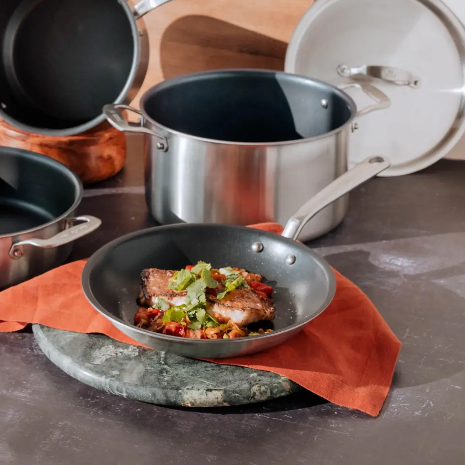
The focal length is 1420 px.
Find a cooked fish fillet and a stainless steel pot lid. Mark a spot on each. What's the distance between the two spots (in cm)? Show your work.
Cooked fish fillet: pixel (216, 309), depth ~ 144.3 cm
Stainless steel pot lid: pixel (392, 65), depth ~ 184.4 cm
Offset in the image plane ~ 36.1 cm
Depth offset = 184.4 - 144.3 = 40.1 cm
Distance = sqrt(offset in the image plane**2 + depth offset**2) = sqrt(36.1**2 + 40.1**2) = 54.0 cm
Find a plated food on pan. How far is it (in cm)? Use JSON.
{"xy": [204, 302], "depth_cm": 144.0}
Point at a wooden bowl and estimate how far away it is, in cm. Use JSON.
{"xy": [71, 149], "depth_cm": 181.9}
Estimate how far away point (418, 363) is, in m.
1.454
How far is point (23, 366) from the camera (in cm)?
144.4
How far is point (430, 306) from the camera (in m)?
1.554
